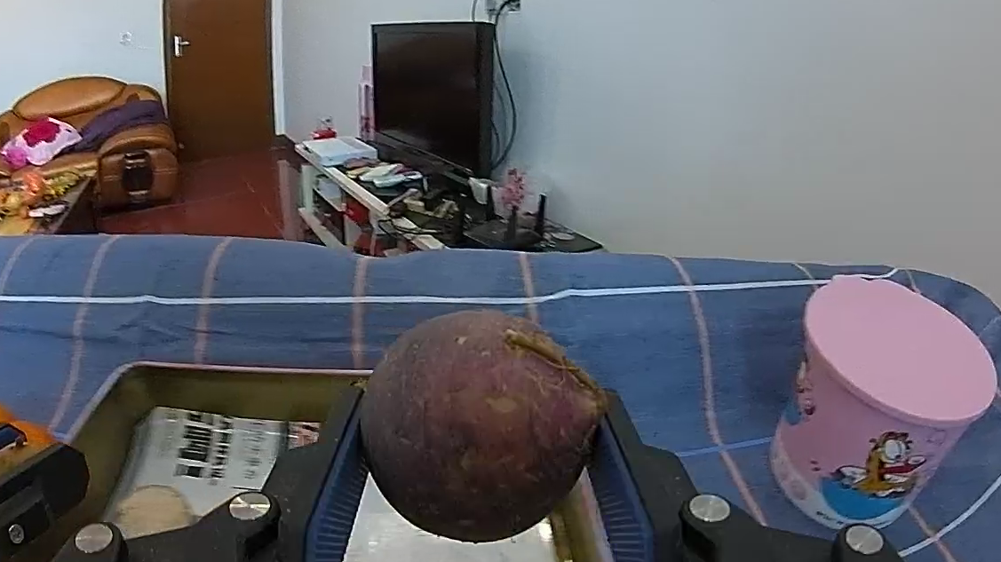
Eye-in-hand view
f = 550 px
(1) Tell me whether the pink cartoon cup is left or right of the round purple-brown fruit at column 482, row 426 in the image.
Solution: right
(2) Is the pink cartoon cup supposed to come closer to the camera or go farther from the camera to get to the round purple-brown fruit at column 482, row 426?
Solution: closer
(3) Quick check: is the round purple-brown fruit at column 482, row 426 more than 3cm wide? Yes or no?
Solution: yes
